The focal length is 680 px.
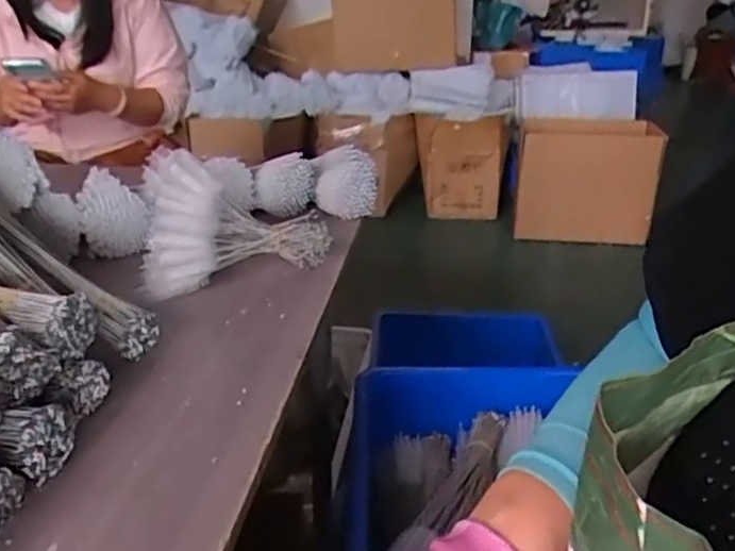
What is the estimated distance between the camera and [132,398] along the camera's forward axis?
557mm

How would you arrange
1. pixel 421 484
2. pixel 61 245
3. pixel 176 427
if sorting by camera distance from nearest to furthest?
pixel 176 427 < pixel 61 245 < pixel 421 484

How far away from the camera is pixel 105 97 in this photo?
4.875ft

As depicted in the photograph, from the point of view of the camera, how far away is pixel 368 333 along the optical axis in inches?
60.46

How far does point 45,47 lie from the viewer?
1559 millimetres

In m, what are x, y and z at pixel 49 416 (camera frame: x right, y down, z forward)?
(-0.217, 0.096, 0.464)

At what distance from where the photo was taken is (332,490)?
1126mm

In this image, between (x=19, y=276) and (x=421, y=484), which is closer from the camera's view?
(x=19, y=276)

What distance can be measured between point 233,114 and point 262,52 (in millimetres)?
276

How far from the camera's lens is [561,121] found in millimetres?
2520

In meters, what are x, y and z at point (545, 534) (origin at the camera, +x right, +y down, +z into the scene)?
(0.073, 0.106, 0.277)

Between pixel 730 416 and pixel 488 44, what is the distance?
9.149ft

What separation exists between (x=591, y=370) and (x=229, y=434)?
0.281 m

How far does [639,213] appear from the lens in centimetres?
240.7

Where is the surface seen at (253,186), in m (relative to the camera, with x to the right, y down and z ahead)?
(-0.160, -0.125, 0.955)

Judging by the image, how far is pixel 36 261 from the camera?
64.0 centimetres

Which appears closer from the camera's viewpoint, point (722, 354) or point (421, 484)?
point (722, 354)

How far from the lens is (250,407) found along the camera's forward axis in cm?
54.8

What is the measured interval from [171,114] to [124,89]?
0.123 meters

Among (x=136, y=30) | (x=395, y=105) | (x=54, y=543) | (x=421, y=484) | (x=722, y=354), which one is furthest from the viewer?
(x=395, y=105)

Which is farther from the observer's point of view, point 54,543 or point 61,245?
point 61,245

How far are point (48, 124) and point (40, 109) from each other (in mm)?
145

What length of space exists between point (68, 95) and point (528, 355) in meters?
1.131
